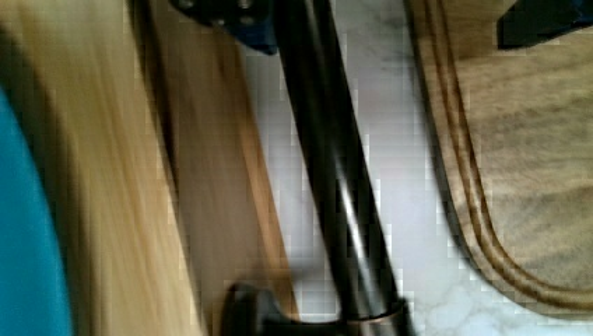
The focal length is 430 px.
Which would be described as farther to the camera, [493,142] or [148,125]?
[493,142]

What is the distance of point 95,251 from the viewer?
0.376 ft

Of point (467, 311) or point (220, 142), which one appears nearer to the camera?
point (220, 142)

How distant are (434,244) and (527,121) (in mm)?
78

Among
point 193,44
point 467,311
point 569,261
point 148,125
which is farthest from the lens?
point 467,311

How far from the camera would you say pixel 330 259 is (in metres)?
0.15

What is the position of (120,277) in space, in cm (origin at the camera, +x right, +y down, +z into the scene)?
(-4.8, 3.0, 11.4)

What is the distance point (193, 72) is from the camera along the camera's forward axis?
0.516 ft

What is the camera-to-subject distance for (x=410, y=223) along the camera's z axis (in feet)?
0.76

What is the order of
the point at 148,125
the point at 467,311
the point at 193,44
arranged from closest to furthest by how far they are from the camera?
the point at 148,125, the point at 193,44, the point at 467,311

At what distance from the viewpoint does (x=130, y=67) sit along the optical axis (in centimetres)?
11.3

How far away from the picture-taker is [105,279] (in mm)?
115

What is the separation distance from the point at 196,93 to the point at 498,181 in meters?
0.15

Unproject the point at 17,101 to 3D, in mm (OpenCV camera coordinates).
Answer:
(-76, -17, 116)

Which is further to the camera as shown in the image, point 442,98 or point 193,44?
point 442,98

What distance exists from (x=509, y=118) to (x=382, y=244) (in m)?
0.11

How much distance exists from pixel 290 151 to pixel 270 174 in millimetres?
17

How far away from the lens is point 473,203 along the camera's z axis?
214 mm

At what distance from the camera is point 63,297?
0.09 metres

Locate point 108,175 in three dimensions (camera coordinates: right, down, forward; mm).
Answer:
(-51, 3, 114)

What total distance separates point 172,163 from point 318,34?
0.07m

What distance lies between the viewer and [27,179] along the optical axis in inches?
3.67
